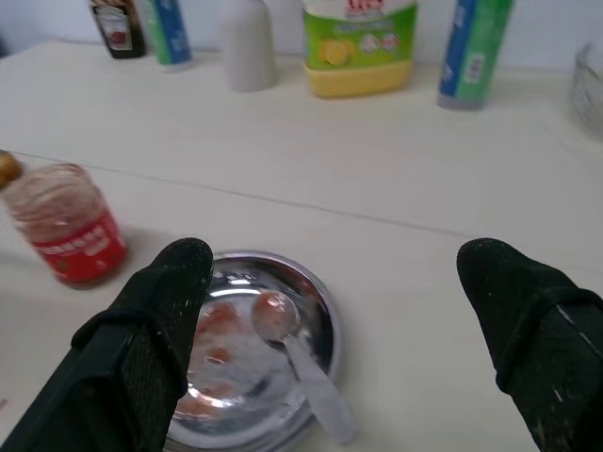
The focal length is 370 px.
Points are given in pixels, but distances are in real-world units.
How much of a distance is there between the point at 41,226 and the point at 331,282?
8.13 inches

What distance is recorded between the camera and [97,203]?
0.270 m

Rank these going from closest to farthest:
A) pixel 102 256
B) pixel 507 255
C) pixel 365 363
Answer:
pixel 507 255 → pixel 365 363 → pixel 102 256

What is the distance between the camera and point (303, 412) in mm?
194

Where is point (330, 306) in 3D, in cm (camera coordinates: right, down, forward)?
(2.0, 5.0, 23.0)

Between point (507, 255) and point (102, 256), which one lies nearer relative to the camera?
point (507, 255)

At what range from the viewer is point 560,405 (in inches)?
2.49

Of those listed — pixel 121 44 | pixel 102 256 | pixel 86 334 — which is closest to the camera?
pixel 86 334

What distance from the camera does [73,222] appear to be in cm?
25.9

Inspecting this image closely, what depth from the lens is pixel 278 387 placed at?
0.669 ft

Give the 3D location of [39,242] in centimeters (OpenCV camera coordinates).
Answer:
(-18.2, 1.1, 25.8)

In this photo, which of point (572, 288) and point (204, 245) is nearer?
point (572, 288)

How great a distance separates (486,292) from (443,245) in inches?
8.58

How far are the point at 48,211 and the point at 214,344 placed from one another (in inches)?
5.75

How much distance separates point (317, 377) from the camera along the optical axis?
197 millimetres

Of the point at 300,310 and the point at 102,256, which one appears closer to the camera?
the point at 300,310

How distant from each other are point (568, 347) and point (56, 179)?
0.298 meters

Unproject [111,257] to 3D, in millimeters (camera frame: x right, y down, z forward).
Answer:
(-146, 25, 289)

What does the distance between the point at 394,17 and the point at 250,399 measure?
0.456m

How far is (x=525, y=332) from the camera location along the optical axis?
71mm

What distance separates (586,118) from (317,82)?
12.60 inches

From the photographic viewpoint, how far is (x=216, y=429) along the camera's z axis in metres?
0.189

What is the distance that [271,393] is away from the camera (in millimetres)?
203
